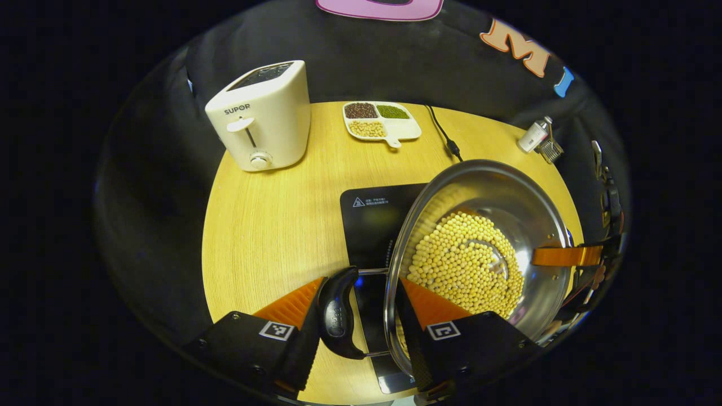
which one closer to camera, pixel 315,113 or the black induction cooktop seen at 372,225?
Looks like the black induction cooktop seen at 372,225.
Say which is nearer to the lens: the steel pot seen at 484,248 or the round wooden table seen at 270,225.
The steel pot is closer to the camera.
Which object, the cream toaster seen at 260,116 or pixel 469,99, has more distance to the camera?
Pixel 469,99 lies farther out.
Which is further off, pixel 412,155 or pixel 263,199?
Pixel 412,155 lies farther out.
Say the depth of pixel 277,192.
The depth is 25.0 cm.
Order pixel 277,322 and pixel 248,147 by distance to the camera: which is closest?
The closer one is pixel 277,322.
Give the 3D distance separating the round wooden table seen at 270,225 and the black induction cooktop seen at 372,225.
14.1 cm
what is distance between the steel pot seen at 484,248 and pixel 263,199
roughly 32.1 cm
